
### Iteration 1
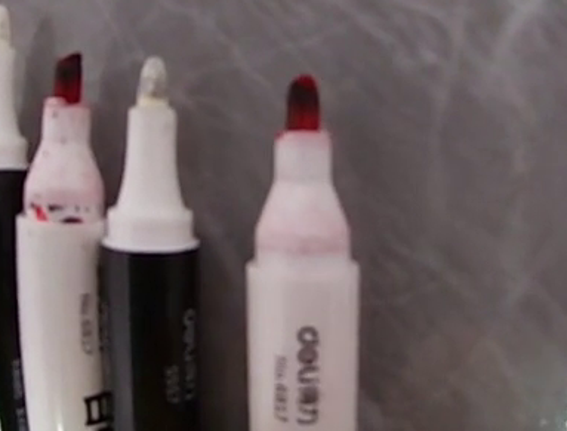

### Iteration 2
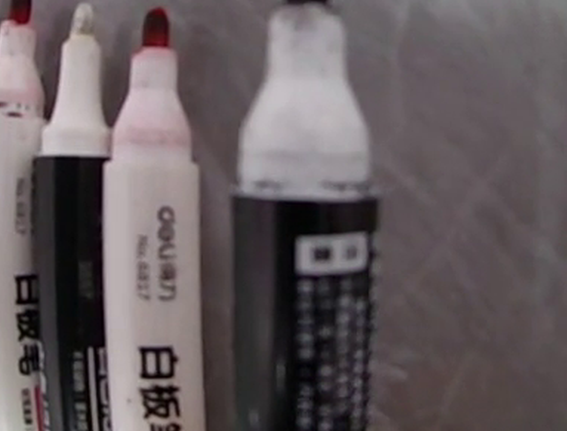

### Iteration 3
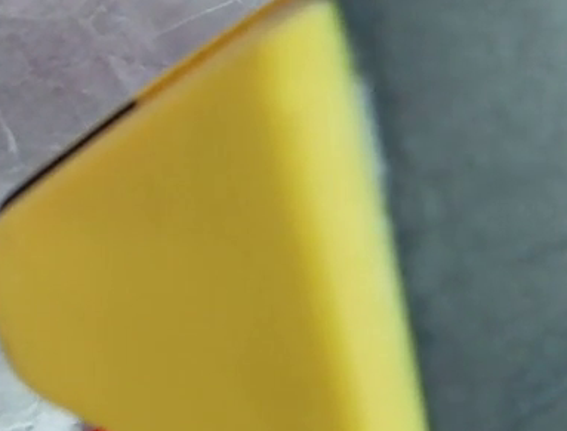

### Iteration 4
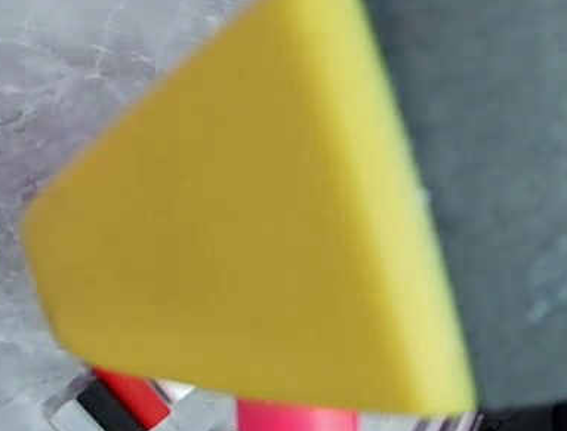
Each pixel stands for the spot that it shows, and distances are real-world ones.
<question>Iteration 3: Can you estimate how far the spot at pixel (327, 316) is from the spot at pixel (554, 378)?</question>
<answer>~0.7 inches</answer>
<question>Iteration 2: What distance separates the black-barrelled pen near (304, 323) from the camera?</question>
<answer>~2.2 inches</answer>
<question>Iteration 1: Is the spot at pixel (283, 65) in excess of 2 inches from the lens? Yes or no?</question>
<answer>yes</answer>
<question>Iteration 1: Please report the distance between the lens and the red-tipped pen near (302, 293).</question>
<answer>~3.1 inches</answer>
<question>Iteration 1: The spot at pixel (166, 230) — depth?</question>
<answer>~3.4 inches</answer>
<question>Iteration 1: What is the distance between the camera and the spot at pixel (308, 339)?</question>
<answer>~3.1 inches</answer>
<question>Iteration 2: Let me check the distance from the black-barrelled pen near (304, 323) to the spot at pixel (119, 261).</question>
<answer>~1.8 inches</answer>
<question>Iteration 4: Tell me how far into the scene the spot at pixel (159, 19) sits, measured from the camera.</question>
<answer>~16.8 inches</answer>
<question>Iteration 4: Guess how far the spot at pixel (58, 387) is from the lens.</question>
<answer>~10.0 inches</answer>
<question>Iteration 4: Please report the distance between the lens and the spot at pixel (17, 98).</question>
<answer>~12.7 inches</answer>
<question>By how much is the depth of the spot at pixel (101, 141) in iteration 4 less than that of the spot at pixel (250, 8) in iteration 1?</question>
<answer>1.7 inches</answer>
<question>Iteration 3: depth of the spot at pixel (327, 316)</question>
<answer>~1.4 inches</answer>
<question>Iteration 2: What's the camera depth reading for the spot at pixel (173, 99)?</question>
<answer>~3.8 inches</answer>
